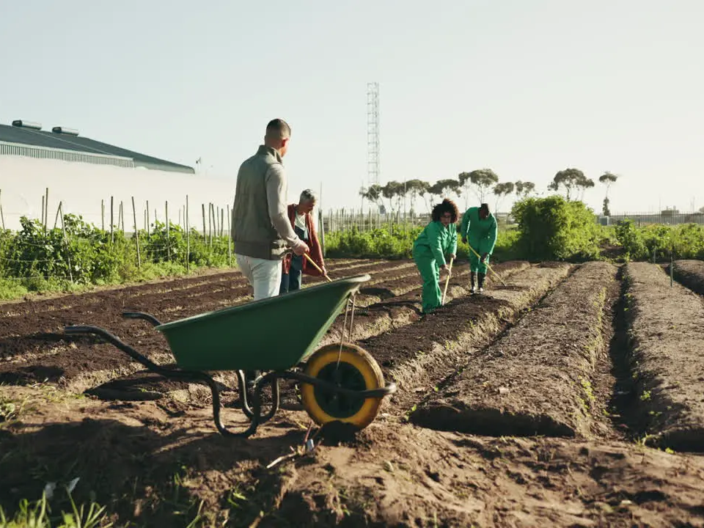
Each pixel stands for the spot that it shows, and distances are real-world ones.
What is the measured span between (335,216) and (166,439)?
28.3 meters

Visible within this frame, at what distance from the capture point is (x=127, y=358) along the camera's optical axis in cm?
660

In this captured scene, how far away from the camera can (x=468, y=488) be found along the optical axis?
11.9ft

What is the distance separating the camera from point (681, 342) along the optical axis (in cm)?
743

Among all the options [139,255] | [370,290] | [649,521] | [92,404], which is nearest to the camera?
[649,521]

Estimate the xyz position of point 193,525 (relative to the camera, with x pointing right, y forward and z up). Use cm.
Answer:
(-72, 319, -119)

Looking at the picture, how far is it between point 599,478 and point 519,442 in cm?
66

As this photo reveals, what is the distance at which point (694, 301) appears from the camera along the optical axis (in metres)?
11.0

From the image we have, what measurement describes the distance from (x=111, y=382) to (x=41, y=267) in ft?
30.7

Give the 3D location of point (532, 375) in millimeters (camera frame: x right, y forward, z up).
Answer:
(1509, 6014, -939)

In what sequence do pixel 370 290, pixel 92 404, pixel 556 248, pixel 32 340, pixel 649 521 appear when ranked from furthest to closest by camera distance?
pixel 556 248 > pixel 370 290 > pixel 32 340 > pixel 92 404 > pixel 649 521

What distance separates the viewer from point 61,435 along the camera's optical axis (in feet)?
12.4

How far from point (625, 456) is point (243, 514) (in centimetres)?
209

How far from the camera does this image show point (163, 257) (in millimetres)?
18490

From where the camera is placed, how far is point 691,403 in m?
5.04

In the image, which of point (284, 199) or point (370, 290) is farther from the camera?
point (370, 290)

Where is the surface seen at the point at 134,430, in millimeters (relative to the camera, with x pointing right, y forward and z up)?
(-1187, 3821, -910)

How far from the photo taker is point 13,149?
90.7 feet

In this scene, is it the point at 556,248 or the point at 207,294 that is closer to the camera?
the point at 207,294

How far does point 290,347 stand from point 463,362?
416cm

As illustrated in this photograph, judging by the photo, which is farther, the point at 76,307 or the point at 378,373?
the point at 76,307

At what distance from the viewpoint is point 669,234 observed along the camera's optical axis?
1040 inches

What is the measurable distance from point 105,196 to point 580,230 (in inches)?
601
